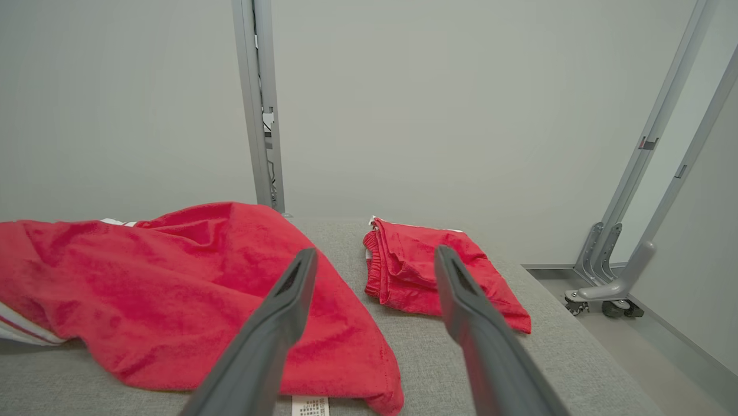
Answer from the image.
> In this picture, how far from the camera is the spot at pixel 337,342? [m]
0.220
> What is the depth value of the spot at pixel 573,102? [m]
0.749
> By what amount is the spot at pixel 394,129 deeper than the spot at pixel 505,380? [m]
0.669
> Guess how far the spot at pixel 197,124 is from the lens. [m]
0.659
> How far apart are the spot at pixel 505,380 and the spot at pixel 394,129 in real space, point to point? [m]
0.707
